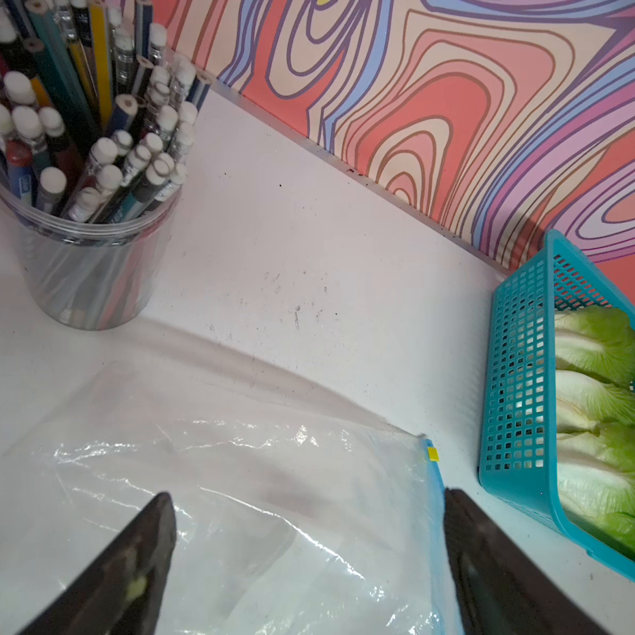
Please report the left/right offset of the pencil cup from the gripper. Use metres. Return JSON. Count right as positive.
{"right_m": -0.118}
how far is the teal basket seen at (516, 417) off the gripper centerline, left or right? Use metres. Return JSON. Count right as positive.
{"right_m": 0.231}
From the tips of the fingers, how far forward along the approach axis is the pencil cup? Use metres. Return JSON.
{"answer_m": 0.119}
Along the line the hand is pointing, how far ahead of the fingertips does the teal basket lie? Use metres. Return JSON.
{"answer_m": 0.240}
